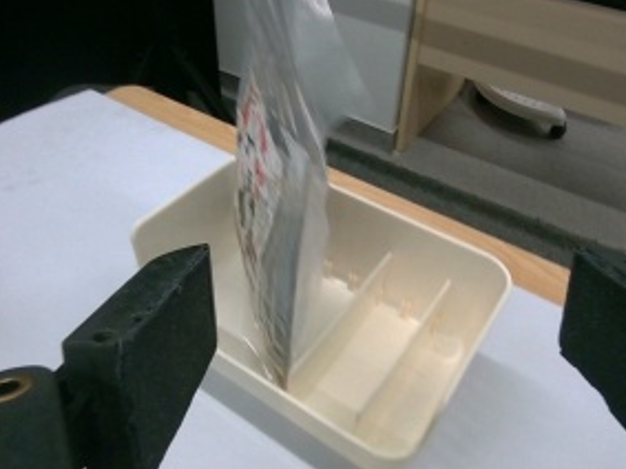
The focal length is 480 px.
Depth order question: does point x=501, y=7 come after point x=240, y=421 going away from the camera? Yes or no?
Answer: yes
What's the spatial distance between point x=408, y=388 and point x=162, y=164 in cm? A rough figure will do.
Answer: 36 centimeters
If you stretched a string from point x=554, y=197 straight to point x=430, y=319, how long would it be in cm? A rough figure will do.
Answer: 132 centimeters
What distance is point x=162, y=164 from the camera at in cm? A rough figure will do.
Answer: 54 centimeters
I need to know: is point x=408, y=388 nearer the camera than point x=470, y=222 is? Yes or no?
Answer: yes
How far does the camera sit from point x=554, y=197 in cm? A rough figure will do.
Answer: 146 centimeters
